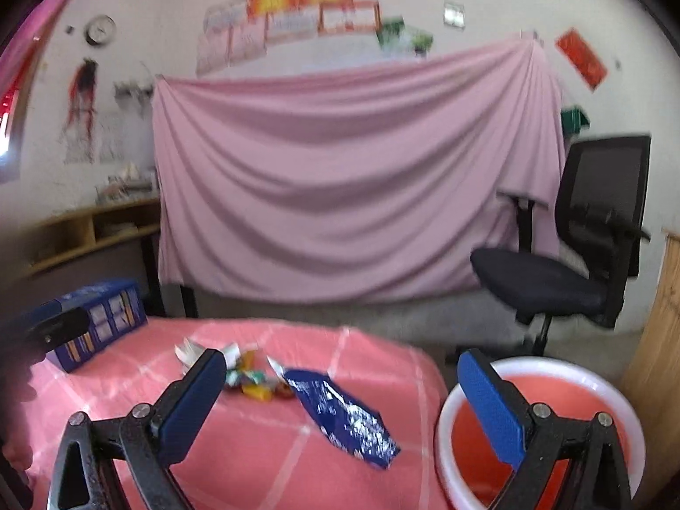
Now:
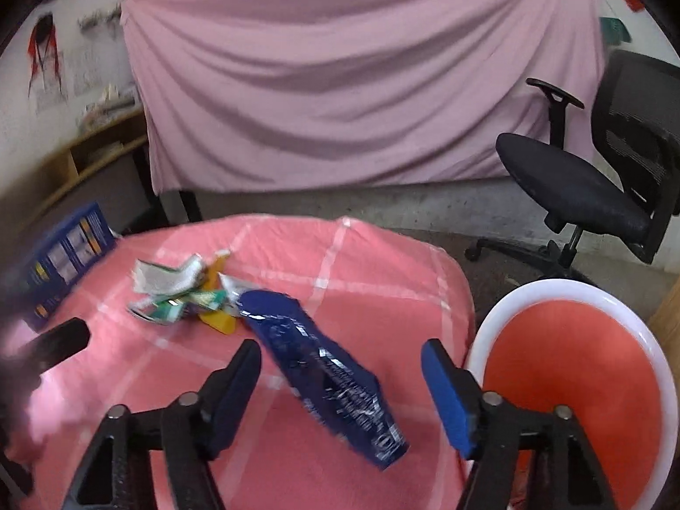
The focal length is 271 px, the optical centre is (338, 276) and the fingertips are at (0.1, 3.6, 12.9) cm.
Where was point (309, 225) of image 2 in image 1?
[318, 331]
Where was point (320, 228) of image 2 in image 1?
[327, 334]
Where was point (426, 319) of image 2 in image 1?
[407, 395]
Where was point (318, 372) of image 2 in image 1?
[341, 413]
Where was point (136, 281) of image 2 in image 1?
[180, 355]
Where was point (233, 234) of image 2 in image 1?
[258, 333]
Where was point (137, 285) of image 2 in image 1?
[183, 357]
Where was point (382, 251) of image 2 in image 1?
[375, 351]
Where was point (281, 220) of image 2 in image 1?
[295, 326]
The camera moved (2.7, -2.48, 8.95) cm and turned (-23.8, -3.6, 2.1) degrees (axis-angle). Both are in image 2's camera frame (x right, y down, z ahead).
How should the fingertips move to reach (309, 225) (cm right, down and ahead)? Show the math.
Match in image 1: (318, 331)
Lens distortion: small
Corrected for the turn = (318, 331) rotated by (23.8, 3.6, -2.1) degrees = (335, 217)
Parallax in x = 335 - 309 = 26 px
Pixels from centre = 335 - 338 = -3 px
Depth = (focal length * move right - pixels from centre * move ahead) / parallax = (271 * 2.7 - (-3) * 8.95) / 26 = (731.7 - (-26.85)) / 26 = 758.55 / 26 = 29.2 cm
Right of the camera = (x - centre x) * depth / focal length = (309 - 338) * 29.2 / 271 = -3.1 cm
Down from the camera = (y - centre y) * depth / focal length = (225 - 276) * 29.2 / 271 = -5.5 cm
Offset = (right, down, depth) - fingertips = (-3.1, -5.5, 29.2) - (0.1, 3.6, 12.9) = (-3.2, -9.1, 16.3) cm
Is that point where the fingertips would close? no
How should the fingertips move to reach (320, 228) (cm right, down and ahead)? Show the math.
Match in image 1: (327, 334)
Lens distortion: small
Corrected for the turn = (327, 334) rotated by (23.8, 3.6, -2.1) degrees = (344, 220)
Parallax in x = 344 - 320 = 24 px
Pixels from centre = 344 - 338 = 6 px
Depth = (focal length * move right - pixels from centre * move ahead) / parallax = (271 * 2.7 - 6 * 8.95) / 24 = (731.7 - 53.7) / 24 = 678 / 24 = 28.2 cm
Right of the camera = (x - centre x) * depth / focal length = (320 - 338) * 28.2 / 271 = -1.9 cm
Down from the camera = (y - centre y) * depth / focal length = (228 - 276) * 28.2 / 271 = -5.0 cm
Offset = (right, down, depth) - fingertips = (-1.9, -5.0, 28.2) - (0.1, 3.6, 12.9) = (-2.0, -8.6, 15.3) cm
Is that point where the fingertips would close? no
